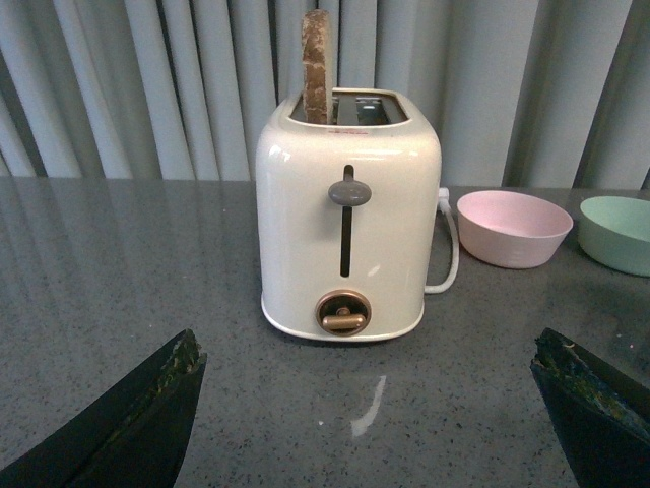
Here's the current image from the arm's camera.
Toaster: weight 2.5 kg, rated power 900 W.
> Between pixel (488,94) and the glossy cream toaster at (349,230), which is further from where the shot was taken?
pixel (488,94)
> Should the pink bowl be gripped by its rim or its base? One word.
Rim
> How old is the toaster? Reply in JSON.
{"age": null, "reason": "can't tell from the photo"}
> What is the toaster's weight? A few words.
It's 2.5 kg
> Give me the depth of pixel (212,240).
roughly 46.9cm
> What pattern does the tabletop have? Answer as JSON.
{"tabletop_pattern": "speckled"}
